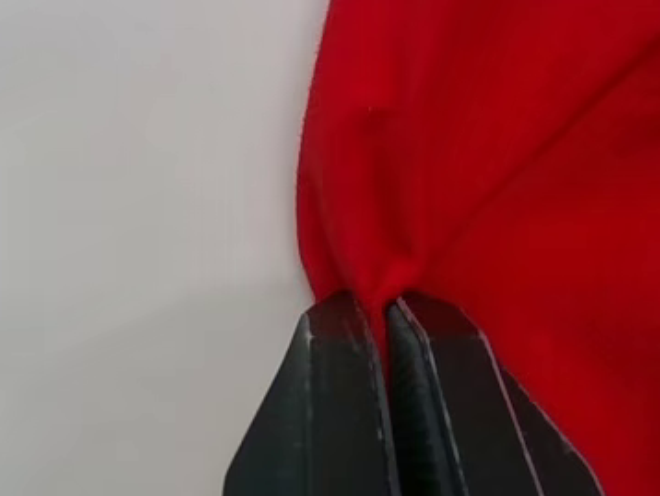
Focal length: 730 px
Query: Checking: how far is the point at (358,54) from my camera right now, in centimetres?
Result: Approx. 10.4 centimetres.
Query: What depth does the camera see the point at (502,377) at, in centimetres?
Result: Approx. 7.1 centimetres.
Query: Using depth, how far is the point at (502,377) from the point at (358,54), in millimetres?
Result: Approx. 53 millimetres.
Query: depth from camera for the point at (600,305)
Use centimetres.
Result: Approx. 9.8 centimetres.
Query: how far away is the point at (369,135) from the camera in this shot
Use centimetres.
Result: Approx. 9.8 centimetres.
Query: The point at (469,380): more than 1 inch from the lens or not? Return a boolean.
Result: True
